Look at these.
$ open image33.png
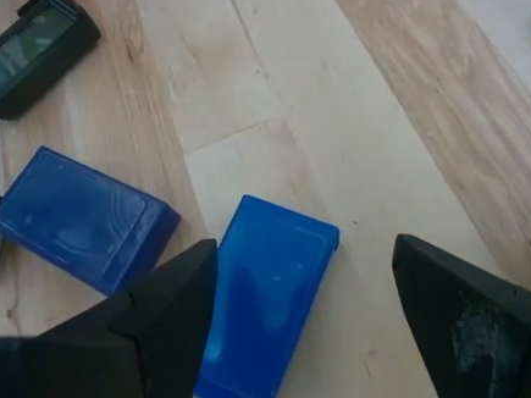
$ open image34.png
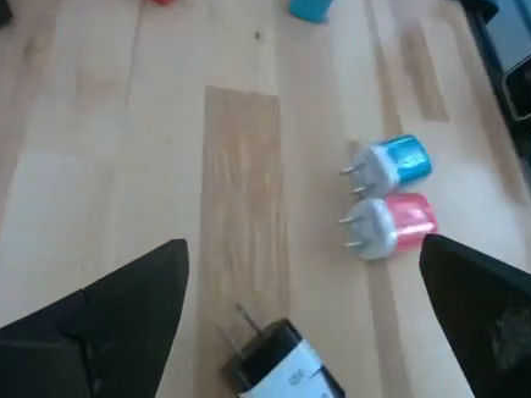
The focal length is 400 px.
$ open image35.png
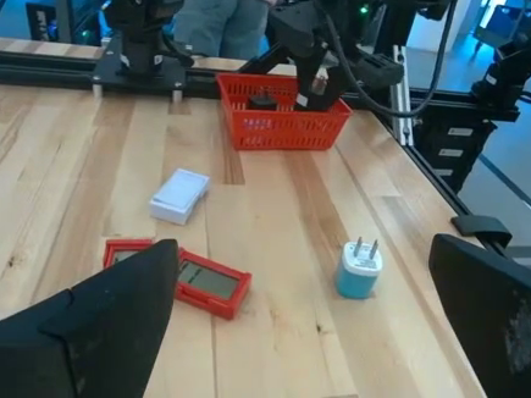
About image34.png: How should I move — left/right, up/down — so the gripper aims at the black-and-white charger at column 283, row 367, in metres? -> 0.01 m left; 0.06 m down.
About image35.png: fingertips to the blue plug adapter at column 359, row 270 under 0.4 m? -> Yes.
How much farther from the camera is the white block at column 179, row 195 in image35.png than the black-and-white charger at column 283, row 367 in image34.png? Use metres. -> 0.21 m.
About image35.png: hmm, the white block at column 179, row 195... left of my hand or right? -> Left.
